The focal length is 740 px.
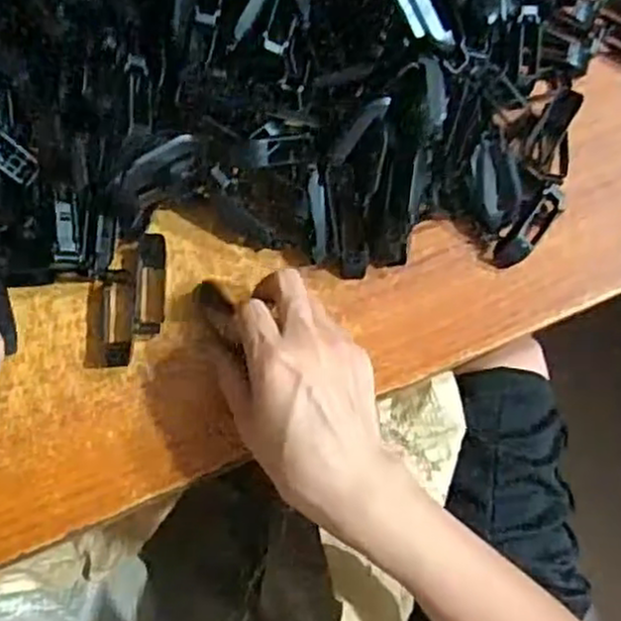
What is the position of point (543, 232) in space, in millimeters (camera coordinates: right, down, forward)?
(138, -47, 441)

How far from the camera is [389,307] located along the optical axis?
433 mm

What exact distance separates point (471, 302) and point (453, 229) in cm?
4.6

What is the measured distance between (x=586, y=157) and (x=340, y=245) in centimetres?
17.0

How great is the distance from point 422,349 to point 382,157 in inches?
4.35

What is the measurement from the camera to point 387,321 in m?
0.430

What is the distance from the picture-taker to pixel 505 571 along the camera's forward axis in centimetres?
35.8

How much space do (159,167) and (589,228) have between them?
0.844 feet

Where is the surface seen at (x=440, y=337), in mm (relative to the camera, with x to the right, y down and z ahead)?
(74, 15, 429)

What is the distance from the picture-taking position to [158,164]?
1.359 feet

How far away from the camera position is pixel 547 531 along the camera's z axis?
0.517 metres

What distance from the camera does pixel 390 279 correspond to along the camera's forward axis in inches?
17.17

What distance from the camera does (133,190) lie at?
16.24 inches

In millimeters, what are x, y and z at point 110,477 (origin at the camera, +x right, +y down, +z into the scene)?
(-107, 89, 393)

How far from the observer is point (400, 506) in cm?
35.3

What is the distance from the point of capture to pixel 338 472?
1.137ft

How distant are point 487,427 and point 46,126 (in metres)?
0.349

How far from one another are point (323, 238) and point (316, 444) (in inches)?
4.98
